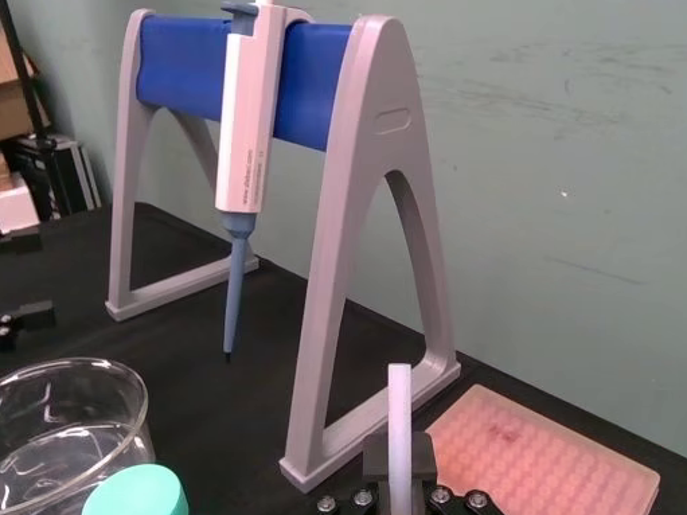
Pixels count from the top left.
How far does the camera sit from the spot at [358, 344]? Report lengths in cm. 47.7
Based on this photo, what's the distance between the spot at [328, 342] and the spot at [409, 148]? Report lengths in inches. 4.8
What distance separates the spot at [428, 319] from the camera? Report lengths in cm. 39.9
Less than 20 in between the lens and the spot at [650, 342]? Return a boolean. False
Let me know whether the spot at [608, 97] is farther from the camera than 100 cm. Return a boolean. False
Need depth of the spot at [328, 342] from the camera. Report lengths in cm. 30.8
